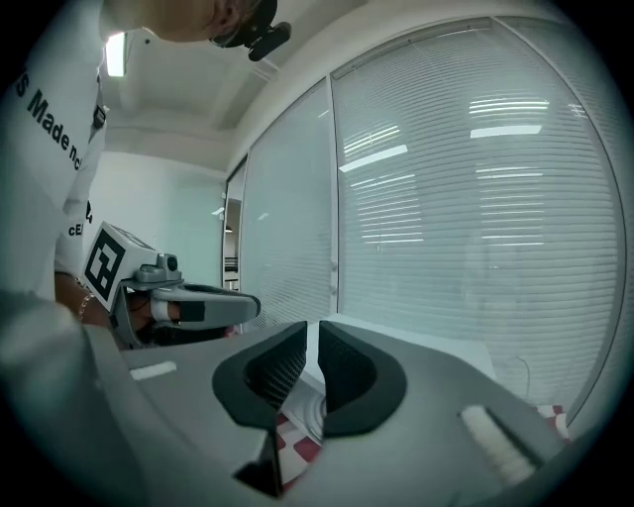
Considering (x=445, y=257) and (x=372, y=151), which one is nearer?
(x=445, y=257)

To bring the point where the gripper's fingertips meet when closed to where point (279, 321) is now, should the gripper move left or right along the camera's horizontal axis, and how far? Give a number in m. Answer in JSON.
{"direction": "left", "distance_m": 0.240}

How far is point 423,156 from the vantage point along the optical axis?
393 millimetres

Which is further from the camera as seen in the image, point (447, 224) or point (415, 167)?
point (415, 167)

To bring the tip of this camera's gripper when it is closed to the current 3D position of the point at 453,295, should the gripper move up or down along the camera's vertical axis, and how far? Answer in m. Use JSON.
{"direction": "down", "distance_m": 0.077}

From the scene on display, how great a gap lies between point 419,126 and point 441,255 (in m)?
0.472

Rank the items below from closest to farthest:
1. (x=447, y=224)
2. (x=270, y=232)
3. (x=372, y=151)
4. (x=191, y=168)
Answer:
(x=447, y=224), (x=372, y=151), (x=270, y=232), (x=191, y=168)

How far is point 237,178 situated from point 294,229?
2.021 m

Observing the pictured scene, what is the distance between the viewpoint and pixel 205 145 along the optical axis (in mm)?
2132

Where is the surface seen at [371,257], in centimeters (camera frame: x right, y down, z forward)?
(19.6, 2.6, 51.6)

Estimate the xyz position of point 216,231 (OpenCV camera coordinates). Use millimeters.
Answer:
(-1727, -334, 2275)

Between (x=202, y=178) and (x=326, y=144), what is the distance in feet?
8.467

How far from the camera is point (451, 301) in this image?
0.335 metres

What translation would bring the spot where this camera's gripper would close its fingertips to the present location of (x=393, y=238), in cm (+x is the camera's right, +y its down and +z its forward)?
(26.4, -9.5, 36.2)

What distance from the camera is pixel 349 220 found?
0.585 meters

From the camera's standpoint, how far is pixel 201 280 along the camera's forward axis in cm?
211.2

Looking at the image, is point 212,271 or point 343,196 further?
point 212,271

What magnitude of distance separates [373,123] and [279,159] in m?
0.752

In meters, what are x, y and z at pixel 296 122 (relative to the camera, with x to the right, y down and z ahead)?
(-0.152, -0.956, 0.907)

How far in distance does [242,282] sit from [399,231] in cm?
152.6

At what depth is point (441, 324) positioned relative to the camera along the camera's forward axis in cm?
34.4

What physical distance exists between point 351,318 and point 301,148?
0.991 metres

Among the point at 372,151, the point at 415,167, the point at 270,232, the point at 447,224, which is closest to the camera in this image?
the point at 447,224

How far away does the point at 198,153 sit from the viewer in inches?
81.57

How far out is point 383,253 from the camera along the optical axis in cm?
48.8

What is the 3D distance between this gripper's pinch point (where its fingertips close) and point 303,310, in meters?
0.705

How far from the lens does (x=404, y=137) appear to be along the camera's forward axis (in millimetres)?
430
